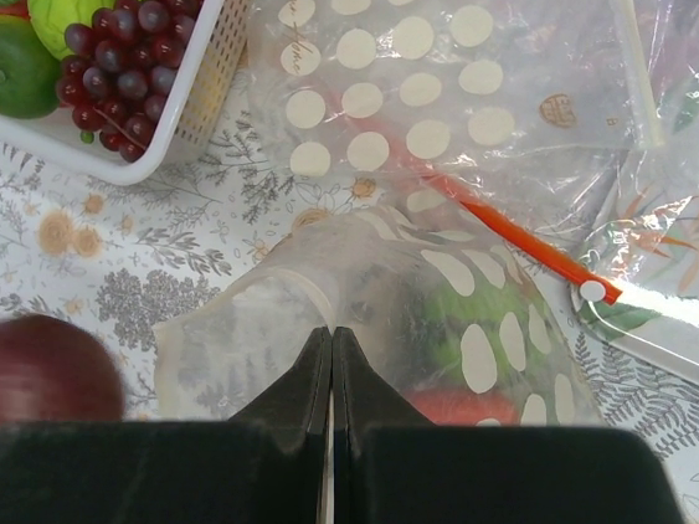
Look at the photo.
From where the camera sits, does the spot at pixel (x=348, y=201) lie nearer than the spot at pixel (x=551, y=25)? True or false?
false

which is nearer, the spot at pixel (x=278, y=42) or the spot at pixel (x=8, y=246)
the spot at pixel (x=278, y=42)

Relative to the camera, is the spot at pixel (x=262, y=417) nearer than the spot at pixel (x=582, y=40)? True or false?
true

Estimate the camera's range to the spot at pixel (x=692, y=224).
33.8 centimeters

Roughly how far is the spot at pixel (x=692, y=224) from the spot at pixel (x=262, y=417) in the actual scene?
36.3 centimeters

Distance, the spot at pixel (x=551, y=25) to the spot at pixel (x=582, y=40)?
2.4 centimeters

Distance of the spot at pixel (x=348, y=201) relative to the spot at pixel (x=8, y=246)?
37.6 centimeters

